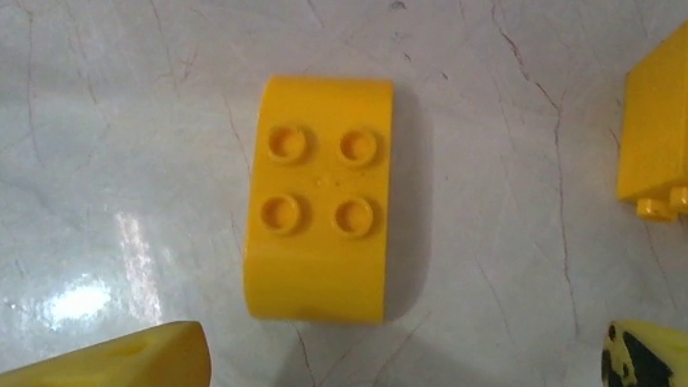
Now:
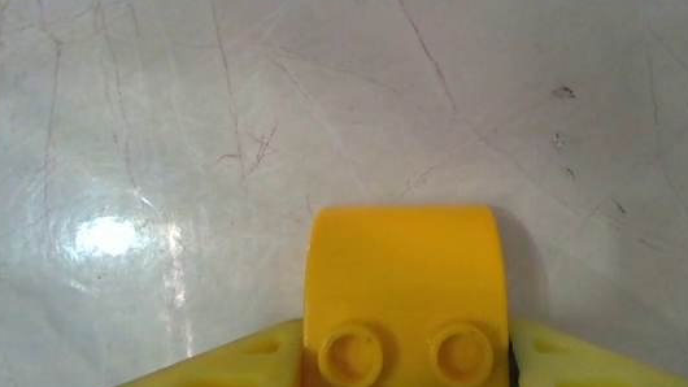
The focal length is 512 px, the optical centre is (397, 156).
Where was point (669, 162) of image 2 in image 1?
[474, 42]
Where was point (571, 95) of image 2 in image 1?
[403, 6]
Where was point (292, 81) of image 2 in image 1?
[206, 20]
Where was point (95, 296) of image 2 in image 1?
[74, 183]
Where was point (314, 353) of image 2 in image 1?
moved
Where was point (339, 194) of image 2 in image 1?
[246, 90]
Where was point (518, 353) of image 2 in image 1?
on the gripper
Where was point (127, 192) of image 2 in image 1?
[92, 110]
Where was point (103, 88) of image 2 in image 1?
[67, 41]
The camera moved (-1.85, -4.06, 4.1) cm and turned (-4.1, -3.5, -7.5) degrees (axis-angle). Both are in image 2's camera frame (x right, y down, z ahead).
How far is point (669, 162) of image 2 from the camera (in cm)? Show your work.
Match in image 1: (474, 42)
Lens distortion: small
With the camera's turn undone = (474, 42) rotated by (4.1, 3.5, 7.5) degrees = (525, 15)
Disparity in y = 15 − 162 = -147 px
Pixels from centre = 15 − 156 = -141 px
Depth = (focal length × move down − pixels from centre × move ahead) / disparity = (512 × (-4.06) − (-141) × 4.1) / (-147) = (-2078.72 − (-578.1)) / (-147) = -1500.62 / (-147) = 10.2 cm
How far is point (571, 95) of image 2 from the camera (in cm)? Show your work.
Match in image 1: (403, 6)
Lens distortion: small
With the camera's turn undone = (403, 6) rotated by (4.1, 3.5, 7.5) degrees = (457, -31)
Disparity in y = -31 − 95 = -126 px
Pixels from centre = -31 − 156 = -187 px
Depth = (focal length × move down − pixels from centre × move ahead) / disparity = (512 × (-4.06) − (-187) × 4.1) / (-126) = (-2078.72 − (-766.7)) / (-126) = -1312.02 / (-126) = 10.4 cm
